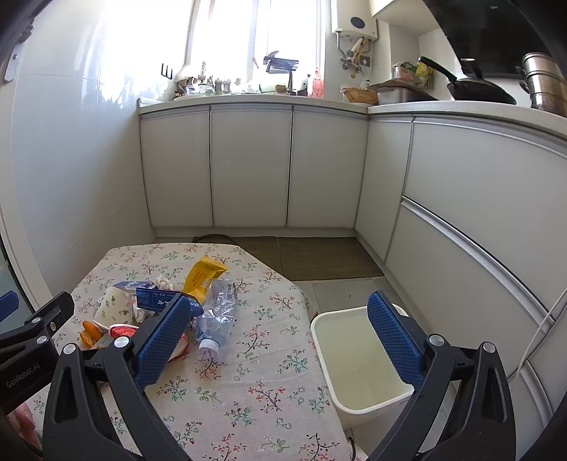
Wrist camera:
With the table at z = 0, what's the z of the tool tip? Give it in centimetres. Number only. 24.1
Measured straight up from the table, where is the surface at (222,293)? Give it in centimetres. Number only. 3.0
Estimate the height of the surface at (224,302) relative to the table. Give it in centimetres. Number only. 2.6
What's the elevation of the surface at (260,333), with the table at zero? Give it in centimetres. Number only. 0.0
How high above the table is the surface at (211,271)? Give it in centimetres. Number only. 3.0
